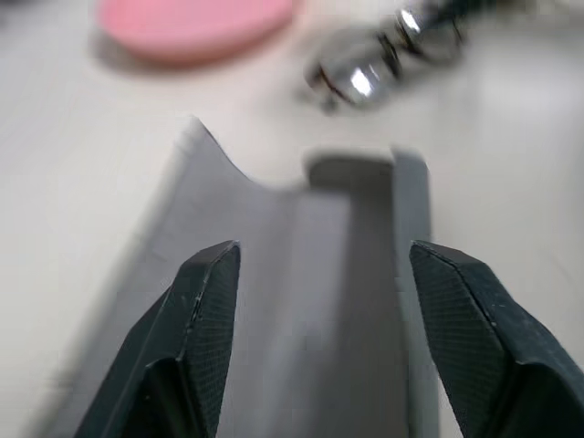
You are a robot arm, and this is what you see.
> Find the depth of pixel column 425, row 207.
16.3 centimetres
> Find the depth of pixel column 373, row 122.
21.9 centimetres
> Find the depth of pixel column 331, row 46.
27.6 centimetres
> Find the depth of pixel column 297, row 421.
12.2 centimetres
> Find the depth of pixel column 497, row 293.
6.9 centimetres
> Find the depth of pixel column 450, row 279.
7.8 centimetres
